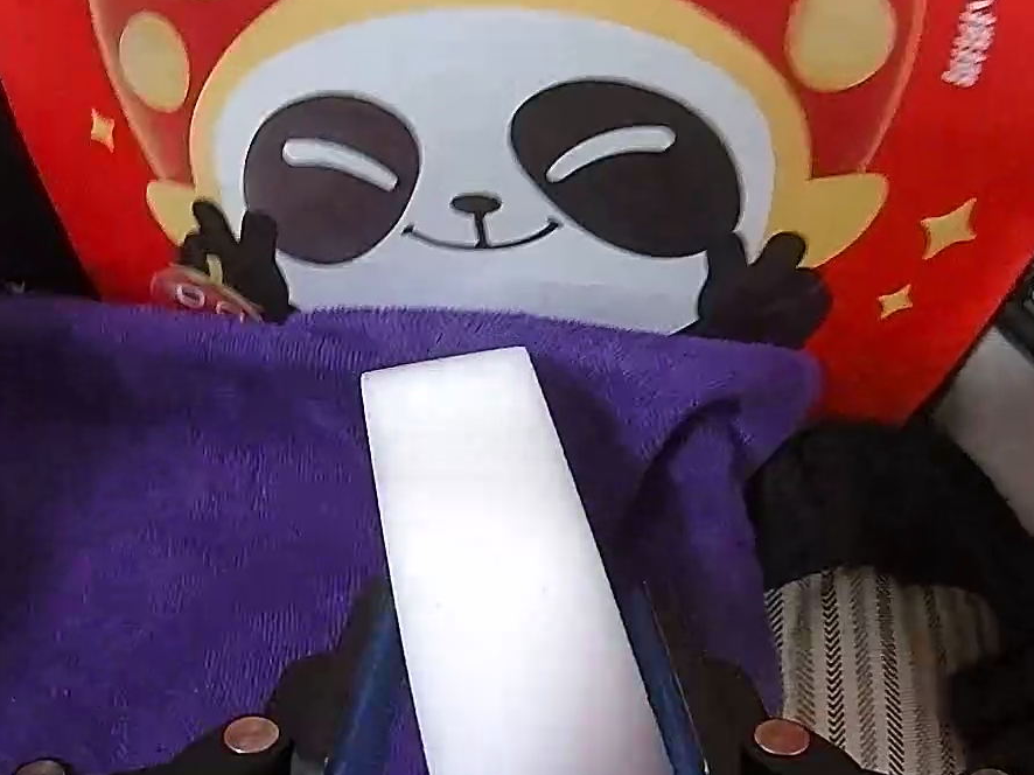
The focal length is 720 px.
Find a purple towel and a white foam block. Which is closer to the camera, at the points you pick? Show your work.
Purple towel: pixel (70, 531), depth: about 15.5 cm
White foam block: pixel (544, 753), depth: about 7.9 cm
Comparison: 7.9 < 15.5
Closer to the camera: white foam block
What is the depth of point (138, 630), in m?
0.144
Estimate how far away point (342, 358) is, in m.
0.147
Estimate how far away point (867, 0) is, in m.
0.085
